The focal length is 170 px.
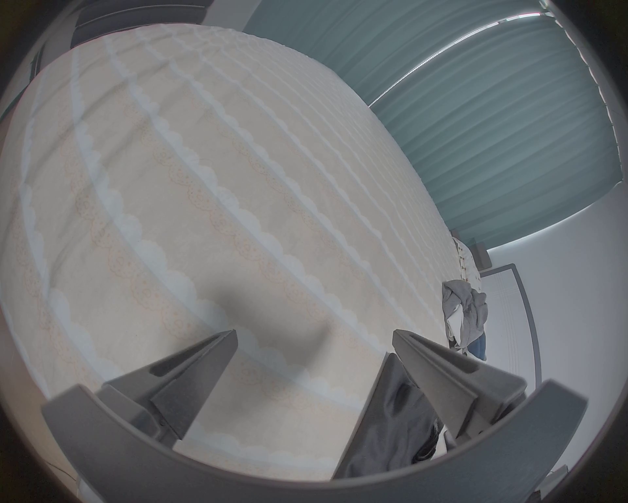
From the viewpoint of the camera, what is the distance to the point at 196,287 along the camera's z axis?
0.102 meters

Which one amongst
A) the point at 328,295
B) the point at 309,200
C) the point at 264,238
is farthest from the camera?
the point at 309,200

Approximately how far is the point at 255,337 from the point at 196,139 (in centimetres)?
19.3

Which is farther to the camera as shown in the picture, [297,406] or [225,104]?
[225,104]

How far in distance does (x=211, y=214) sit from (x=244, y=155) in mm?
83

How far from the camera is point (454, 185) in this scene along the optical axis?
1.110 meters

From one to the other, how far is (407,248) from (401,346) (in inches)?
12.75

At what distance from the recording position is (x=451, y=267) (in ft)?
2.280

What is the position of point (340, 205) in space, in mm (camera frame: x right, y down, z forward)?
(38, -67, 236)

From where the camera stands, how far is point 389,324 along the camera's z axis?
0.736 feet

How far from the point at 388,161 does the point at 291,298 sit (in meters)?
0.593

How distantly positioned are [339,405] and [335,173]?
0.310m

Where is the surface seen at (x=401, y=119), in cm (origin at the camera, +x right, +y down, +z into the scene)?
(68.2, -102.0, 100.8)

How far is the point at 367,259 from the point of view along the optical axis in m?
0.235

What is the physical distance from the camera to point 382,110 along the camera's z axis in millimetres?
1029

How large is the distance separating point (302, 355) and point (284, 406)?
47 millimetres

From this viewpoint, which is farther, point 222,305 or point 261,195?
point 261,195

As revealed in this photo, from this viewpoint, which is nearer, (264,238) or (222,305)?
(222,305)

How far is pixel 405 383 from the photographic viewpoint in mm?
190

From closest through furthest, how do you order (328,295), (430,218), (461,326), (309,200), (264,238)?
1. (264,238)
2. (328,295)
3. (309,200)
4. (461,326)
5. (430,218)

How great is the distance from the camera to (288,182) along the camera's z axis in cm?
18.8

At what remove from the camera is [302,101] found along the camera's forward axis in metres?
0.290

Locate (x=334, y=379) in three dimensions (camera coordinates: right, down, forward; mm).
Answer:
(20, 126, 143)
